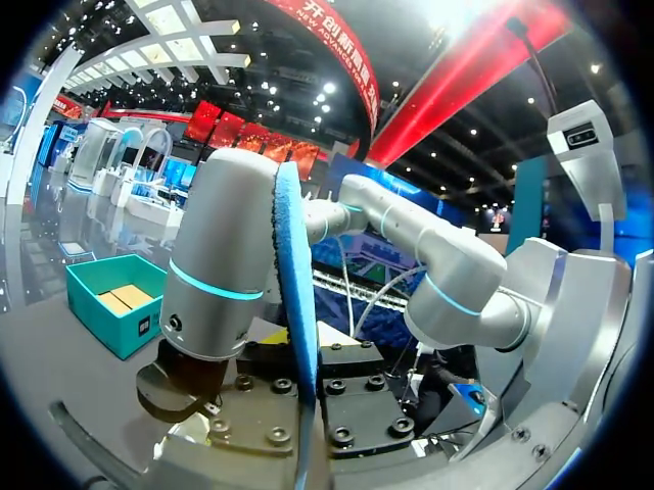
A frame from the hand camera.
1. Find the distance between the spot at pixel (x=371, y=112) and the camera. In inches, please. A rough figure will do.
164
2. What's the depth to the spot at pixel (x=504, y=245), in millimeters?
4791
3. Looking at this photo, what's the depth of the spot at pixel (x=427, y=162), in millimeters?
6084
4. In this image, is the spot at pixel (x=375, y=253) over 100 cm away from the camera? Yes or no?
yes
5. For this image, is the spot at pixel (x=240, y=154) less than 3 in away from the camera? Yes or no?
no
